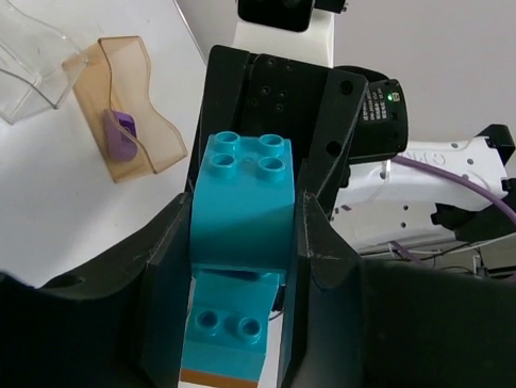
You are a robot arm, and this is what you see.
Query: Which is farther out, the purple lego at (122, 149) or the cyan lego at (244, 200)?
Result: purple lego
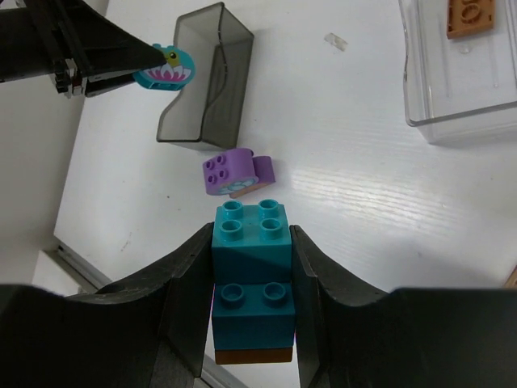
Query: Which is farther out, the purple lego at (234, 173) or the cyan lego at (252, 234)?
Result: purple lego
